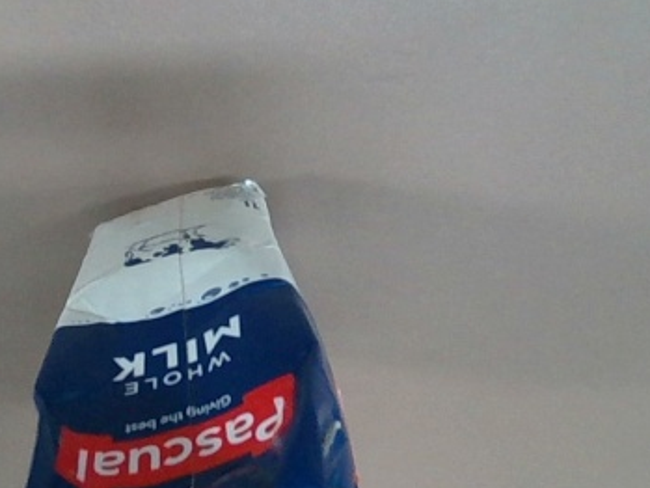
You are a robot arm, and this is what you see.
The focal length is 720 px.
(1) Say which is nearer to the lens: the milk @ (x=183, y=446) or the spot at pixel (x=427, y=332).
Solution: the milk @ (x=183, y=446)
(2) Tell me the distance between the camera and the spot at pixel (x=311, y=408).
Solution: 0.161 m
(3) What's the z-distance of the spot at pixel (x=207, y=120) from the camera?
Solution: 0.328 m
